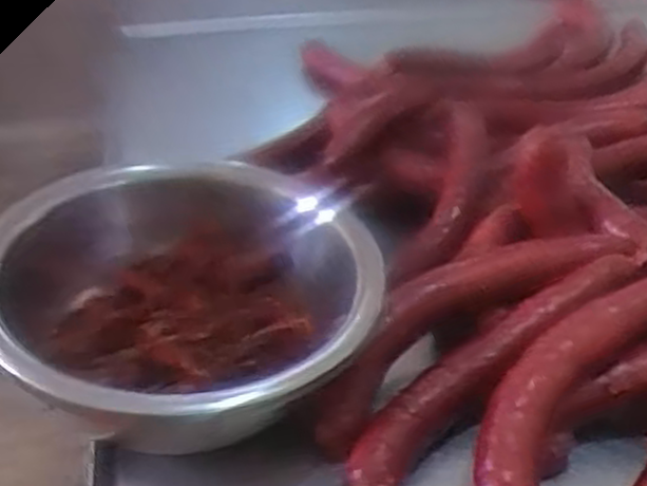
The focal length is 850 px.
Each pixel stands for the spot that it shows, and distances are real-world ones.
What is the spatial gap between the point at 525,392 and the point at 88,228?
39.4 cm

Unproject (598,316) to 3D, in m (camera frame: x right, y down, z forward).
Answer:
(0.210, 0.056, 0.638)

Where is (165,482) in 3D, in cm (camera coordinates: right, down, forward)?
(-11.5, 17.5, 62.3)

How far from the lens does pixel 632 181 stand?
922 millimetres

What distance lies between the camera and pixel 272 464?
0.62 m

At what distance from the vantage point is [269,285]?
731mm

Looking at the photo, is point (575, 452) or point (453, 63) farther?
point (453, 63)

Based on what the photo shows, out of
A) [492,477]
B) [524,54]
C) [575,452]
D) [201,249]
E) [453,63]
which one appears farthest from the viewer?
[524,54]

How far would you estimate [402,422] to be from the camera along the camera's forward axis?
0.61 meters

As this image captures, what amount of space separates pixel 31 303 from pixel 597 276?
0.48 metres

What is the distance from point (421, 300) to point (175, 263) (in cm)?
21.6

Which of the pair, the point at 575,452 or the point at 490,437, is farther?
the point at 575,452

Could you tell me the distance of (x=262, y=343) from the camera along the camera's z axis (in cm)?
66.8

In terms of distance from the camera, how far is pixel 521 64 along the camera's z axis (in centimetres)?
116.1

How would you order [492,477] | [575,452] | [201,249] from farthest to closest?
[201,249], [575,452], [492,477]

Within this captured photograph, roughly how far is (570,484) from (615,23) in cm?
98.4

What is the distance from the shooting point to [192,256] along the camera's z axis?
73.6 cm

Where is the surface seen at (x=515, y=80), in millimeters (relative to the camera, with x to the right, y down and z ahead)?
(255, -216, 1114)

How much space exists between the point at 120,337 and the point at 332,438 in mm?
180

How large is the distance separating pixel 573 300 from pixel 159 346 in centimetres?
32.7

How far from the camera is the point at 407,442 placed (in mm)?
612

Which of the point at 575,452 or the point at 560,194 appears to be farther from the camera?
the point at 560,194

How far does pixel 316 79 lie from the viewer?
3.393 ft
